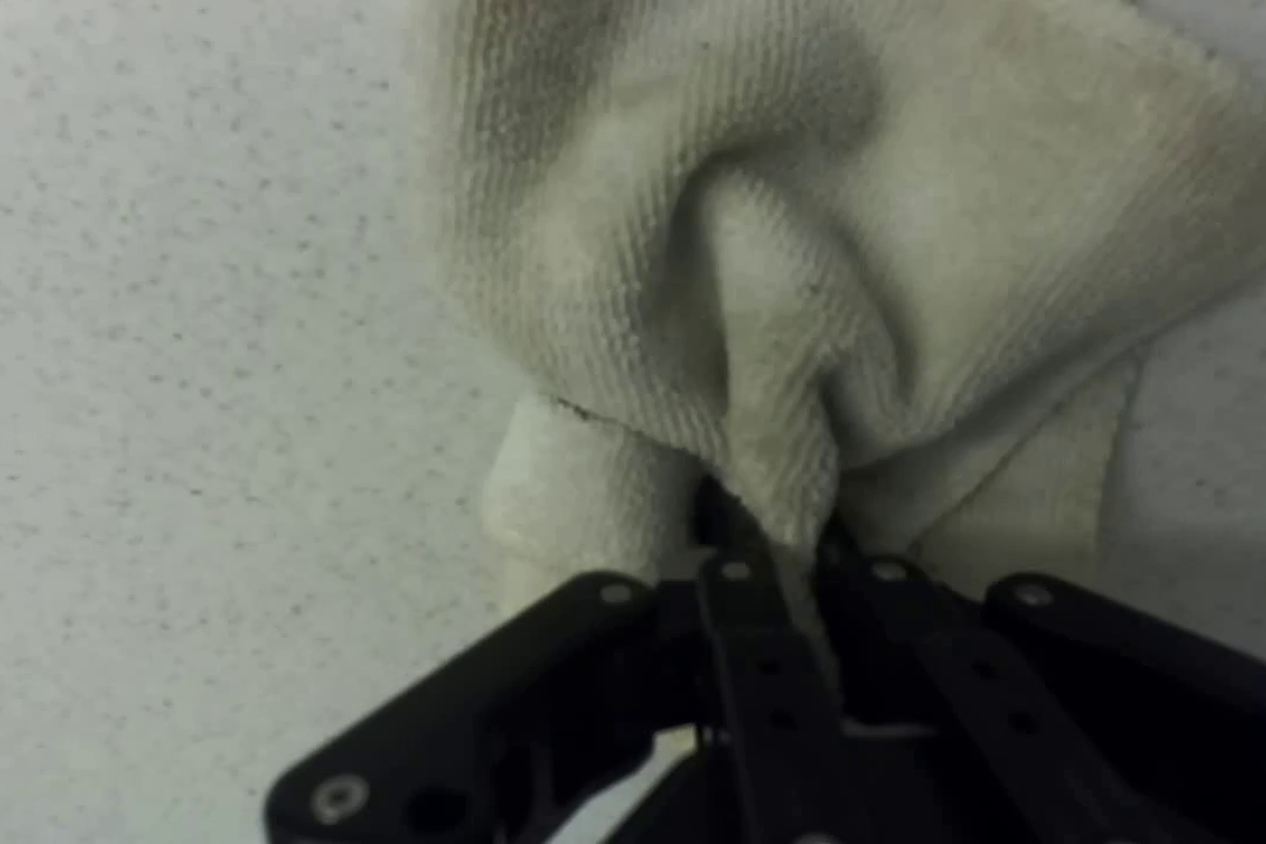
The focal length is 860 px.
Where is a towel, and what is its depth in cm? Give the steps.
Location: (832, 224)
Endpoints: (462, 306), (1261, 268)
Size in the image = √((1261 − 462)² + (306 − 268)²) = 800 px
Actual size ≈ 13.5 cm
Depth = focal length × actual size / size in the image = 860 × 13.5 / 800 = 14.5 cm
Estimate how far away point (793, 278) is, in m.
0.140
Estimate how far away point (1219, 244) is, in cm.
13.7
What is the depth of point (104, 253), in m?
0.174
